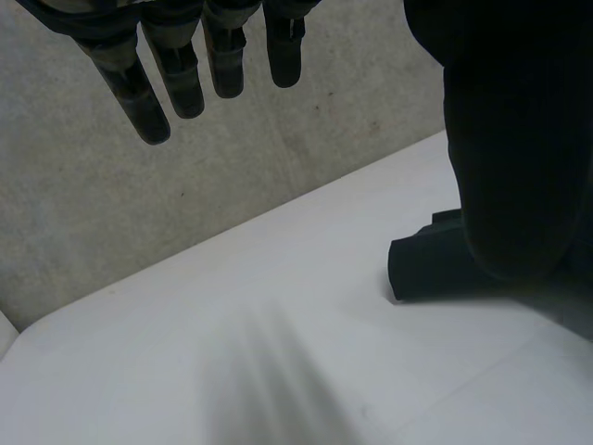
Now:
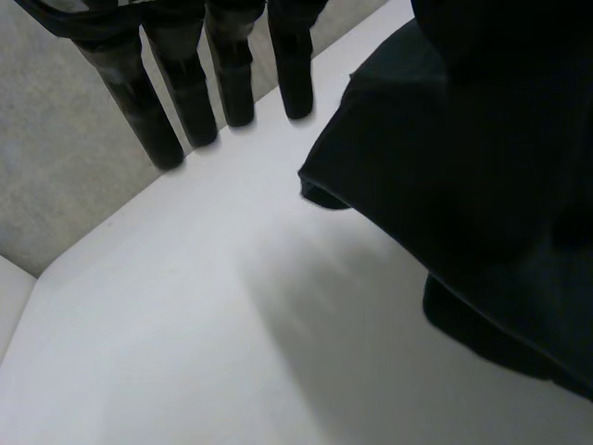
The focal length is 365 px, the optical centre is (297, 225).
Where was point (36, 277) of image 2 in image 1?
[19, 331]
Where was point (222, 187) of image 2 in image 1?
[237, 284]
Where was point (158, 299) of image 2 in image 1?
[158, 388]
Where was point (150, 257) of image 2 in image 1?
[153, 339]
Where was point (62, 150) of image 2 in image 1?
[90, 214]
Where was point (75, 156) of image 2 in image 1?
[100, 221]
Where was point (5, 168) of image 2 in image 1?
[32, 220]
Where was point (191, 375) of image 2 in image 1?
out of view
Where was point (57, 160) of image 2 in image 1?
[83, 222]
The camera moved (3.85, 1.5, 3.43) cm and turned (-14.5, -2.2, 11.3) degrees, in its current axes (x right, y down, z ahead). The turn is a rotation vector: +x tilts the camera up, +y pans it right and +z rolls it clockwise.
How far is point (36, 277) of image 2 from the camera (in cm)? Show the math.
In image 1: (19, 331)
Lens distortion: small
Corrected for the turn = (19, 331) rotated by (14.5, 2.2, -11.3) degrees = (70, 281)
Shift in x = 70 - 36 = 34 px
Pixels from centre = 70 - 297 = -227 px
Depth = (focal length · move right - pixels from centre · move ahead) / shift = (365 · 3.85 - (-227) · 3.43) / 34 = (1405.25 - (-778.61)) / 34 = 2183.86 / 34 = 64.2 cm
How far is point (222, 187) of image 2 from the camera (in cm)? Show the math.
In image 1: (237, 284)
Lens distortion: small
Corrected for the turn = (237, 284) rotated by (14.5, 2.2, -11.3) degrees = (255, 201)
Shift in x = 255 - 222 = 33 px
Pixels from centre = 255 - 297 = -42 px
Depth = (focal length · move right - pixels from centre · move ahead) / shift = (365 · 3.85 - (-42) · 3.43) / 33 = (1405.25 - (-144.06)) / 33 = 1549.31 / 33 = 46.9 cm
